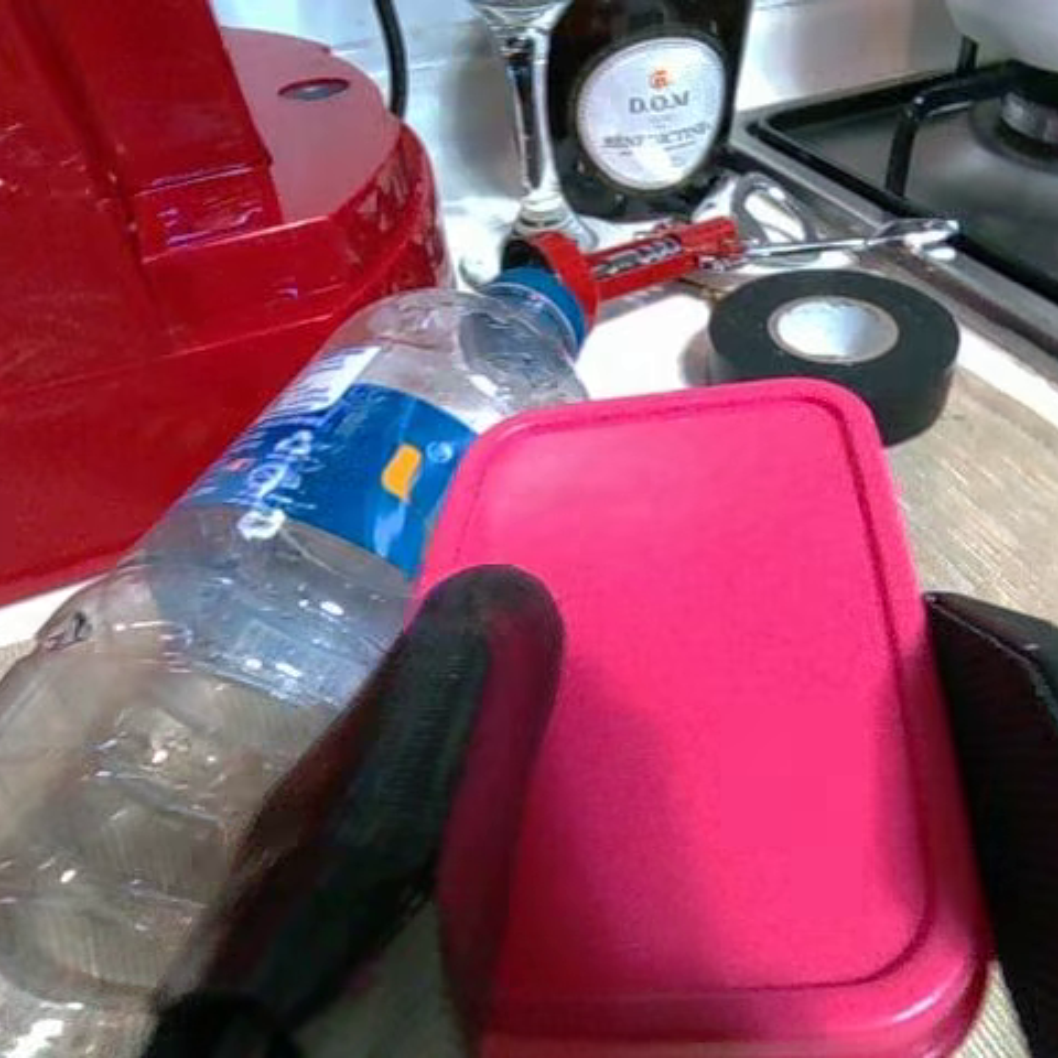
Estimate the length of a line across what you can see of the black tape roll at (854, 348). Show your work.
True size ≈ 7.4 cm
Edge pixels: (721, 301), (948, 381)
Apparent size = √((948 − 721)² + (381 − 301)²) = 241 px
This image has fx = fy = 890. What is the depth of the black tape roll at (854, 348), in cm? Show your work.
Depth = focal length × true size / apparent size = 890 × 7.4 / 241 = 27.3 cm
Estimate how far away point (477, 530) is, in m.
0.136
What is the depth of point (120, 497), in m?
0.215
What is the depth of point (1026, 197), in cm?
34.5
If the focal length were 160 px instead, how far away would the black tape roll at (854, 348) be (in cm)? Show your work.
Depth = focal length × true size / apparent size = 160 × 7.4 / 241 = 4.9 cm
